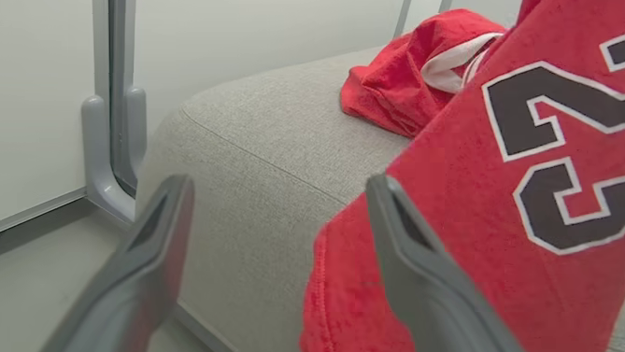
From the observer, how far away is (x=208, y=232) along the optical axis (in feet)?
1.52

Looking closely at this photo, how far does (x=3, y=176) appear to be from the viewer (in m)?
0.62

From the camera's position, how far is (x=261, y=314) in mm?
447

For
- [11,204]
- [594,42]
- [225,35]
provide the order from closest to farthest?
[594,42], [11,204], [225,35]

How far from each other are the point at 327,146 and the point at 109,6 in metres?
0.45

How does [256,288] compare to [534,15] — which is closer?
[534,15]

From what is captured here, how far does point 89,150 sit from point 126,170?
98 mm

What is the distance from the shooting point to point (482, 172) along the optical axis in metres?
0.22

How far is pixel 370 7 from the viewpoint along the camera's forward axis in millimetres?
1306

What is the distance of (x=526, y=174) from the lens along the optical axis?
0.21m

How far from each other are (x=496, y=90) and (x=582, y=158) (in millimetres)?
48

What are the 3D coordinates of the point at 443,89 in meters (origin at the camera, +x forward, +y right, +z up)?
(0.432, 0.124, 0.083)

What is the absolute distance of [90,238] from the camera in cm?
76.9

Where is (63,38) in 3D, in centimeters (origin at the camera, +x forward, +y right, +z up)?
(61.2, -34.9, 19.3)

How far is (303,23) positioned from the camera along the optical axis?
107.4 cm

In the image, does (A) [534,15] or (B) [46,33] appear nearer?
(A) [534,15]

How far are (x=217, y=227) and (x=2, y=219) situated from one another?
0.41 m

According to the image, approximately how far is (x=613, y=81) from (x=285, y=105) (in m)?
0.34

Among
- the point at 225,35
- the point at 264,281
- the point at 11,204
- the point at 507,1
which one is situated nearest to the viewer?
the point at 264,281

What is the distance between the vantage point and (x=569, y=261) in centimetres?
20.7

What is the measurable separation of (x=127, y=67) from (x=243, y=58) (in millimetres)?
287

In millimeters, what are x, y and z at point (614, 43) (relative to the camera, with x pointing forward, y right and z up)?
(197, 131, 58)

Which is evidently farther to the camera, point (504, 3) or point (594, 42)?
point (504, 3)
